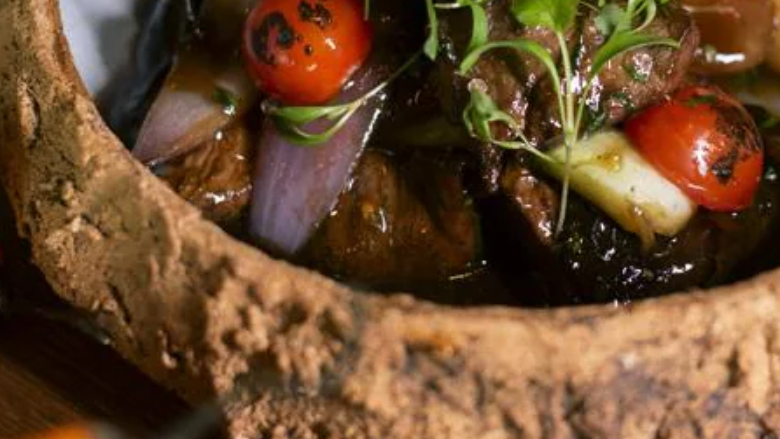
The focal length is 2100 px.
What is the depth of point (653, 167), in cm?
38.6
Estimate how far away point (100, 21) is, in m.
0.431
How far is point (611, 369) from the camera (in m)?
0.348
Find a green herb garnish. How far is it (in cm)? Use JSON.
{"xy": [324, 112], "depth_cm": 38.1}
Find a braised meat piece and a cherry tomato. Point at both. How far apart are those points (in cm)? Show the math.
Braised meat piece: pixel (541, 86), depth: about 37.7 cm
Cherry tomato: pixel (702, 146), depth: about 38.2 cm
Difference across the image: about 3.1 cm
Depth difference = 38.2 - 37.7 = 0.5 cm
Total distance = sqrt(difference across the image^2 + depth difference^2) = sqrt(3.1^2 + 0.5^2) = 3.1 cm
